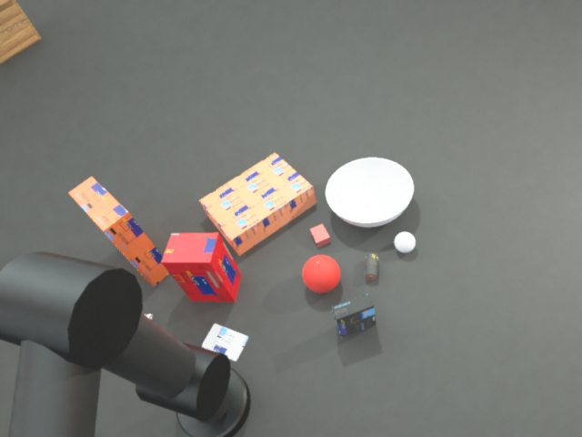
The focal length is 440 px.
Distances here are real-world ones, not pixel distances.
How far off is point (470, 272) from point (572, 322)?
188mm

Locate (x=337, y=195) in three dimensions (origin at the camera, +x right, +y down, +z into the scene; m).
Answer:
(0.111, -0.055, 1.040)

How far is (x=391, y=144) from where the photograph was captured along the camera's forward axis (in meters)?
1.150

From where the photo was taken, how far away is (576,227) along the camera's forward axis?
89.4cm

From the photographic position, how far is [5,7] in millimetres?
1888

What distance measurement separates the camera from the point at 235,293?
0.950 m

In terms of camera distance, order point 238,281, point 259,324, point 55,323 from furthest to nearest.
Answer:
point 238,281
point 259,324
point 55,323

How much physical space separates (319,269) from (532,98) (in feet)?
2.485

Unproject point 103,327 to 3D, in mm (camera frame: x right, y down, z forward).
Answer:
(-188, 109, 441)

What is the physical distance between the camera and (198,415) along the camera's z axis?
0.647 metres

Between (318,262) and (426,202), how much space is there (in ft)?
1.020

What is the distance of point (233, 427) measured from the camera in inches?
29.83

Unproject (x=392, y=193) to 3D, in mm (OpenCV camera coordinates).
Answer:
(238, -59, 1032)

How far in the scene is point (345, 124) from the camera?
1.236 meters

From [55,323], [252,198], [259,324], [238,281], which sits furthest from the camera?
[252,198]

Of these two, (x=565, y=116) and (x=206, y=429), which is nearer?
(x=206, y=429)

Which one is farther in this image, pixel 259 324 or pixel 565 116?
pixel 565 116

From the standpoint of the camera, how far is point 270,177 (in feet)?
3.527

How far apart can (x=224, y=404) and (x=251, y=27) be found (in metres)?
1.414

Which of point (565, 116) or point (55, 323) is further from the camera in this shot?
point (565, 116)

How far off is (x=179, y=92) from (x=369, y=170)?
80.1 cm

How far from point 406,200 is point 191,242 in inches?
18.66

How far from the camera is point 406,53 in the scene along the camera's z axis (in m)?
1.386
